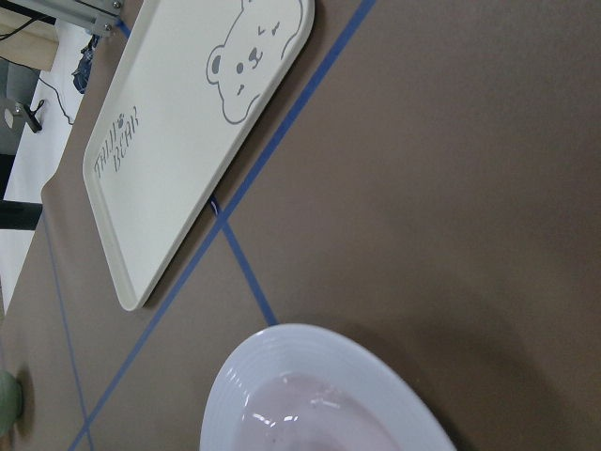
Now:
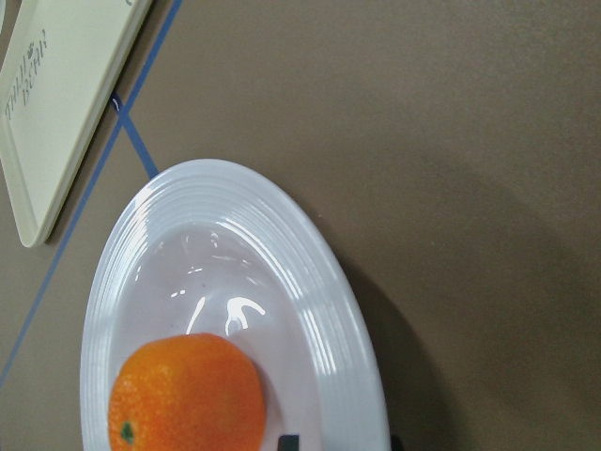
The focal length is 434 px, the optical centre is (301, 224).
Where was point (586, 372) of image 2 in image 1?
out of view
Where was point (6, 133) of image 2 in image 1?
[97, 193]
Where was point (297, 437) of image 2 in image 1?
out of view
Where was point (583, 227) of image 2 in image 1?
out of view
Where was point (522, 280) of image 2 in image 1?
out of view
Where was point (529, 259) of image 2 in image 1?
out of view
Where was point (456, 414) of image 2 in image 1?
out of view
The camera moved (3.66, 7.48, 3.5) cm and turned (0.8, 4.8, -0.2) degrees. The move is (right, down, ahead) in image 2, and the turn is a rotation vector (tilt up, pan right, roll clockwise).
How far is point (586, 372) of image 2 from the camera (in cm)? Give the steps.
Same point in image 1: out of view, so can't triangulate
Depth ≈ 12.6 cm
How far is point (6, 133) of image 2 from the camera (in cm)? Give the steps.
Same point in image 1: (97, 193)
Lens distortion: small
With the camera's turn undone = (97, 193) rotated by (-0.8, -4.8, 0.2) degrees = (51, 197)
Parallax in y = 197 - 133 = 64 px
Pixels from centre = 197 - 224 = -27 px
Depth = (focal length * move down - pixels from centre * move ahead) / parallax = (434 * 7.48 - (-27) * 3.5) / 64 = (3246.32 - (-94.5)) / 64 = 3340.82 / 64 = 52.2 cm
